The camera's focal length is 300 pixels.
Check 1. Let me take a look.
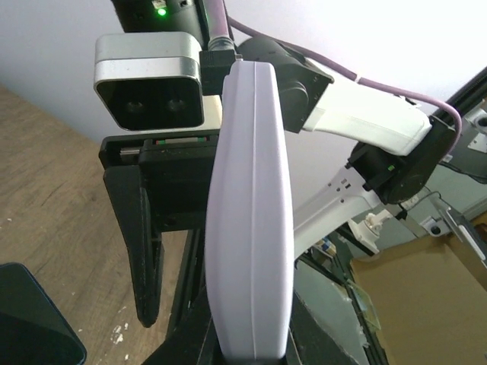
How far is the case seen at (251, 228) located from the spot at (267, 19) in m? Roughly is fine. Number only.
0.63
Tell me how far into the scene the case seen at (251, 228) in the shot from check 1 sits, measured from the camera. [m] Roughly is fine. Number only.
0.06
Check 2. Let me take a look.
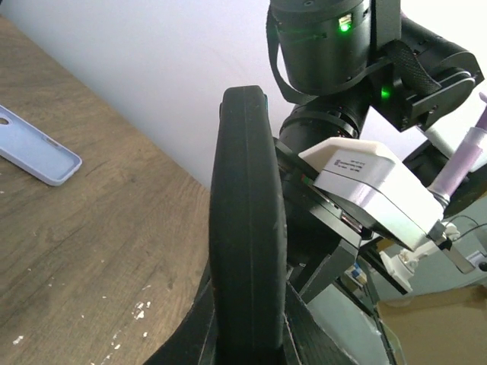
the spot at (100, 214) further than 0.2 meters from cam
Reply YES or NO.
YES
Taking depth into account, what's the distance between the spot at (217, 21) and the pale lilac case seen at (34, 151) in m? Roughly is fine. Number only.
0.44
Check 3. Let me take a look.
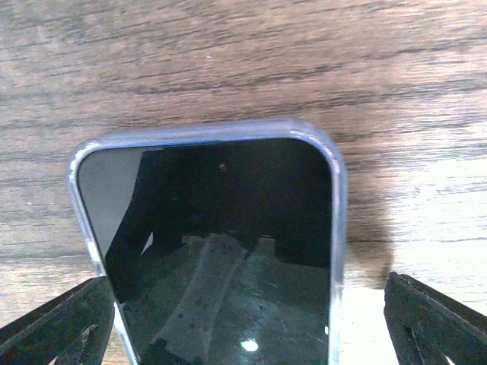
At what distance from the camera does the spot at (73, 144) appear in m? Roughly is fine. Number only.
0.09
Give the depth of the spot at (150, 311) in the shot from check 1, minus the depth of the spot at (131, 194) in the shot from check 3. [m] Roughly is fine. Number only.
0.06
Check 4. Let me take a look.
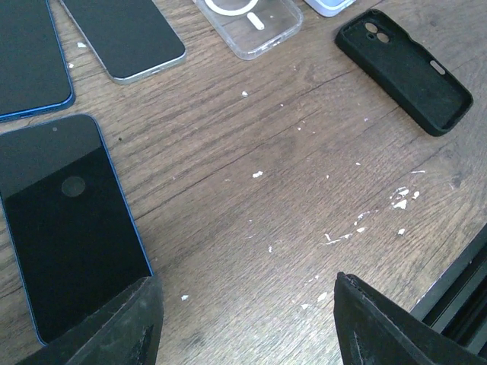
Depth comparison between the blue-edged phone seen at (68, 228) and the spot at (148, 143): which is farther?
spot at (148, 143)
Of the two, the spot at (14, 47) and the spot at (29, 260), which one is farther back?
spot at (14, 47)
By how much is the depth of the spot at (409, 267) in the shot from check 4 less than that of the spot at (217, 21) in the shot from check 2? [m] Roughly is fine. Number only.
0.39
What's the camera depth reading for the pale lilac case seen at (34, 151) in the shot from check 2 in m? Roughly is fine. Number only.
0.43
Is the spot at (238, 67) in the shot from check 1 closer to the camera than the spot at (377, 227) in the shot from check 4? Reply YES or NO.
YES
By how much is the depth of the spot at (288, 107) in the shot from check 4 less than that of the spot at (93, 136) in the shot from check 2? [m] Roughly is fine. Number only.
0.28
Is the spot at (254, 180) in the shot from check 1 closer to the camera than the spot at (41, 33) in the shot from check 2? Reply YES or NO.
YES
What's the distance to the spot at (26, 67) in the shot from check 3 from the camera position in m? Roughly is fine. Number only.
0.08
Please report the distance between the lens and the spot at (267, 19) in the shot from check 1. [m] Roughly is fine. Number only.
0.59
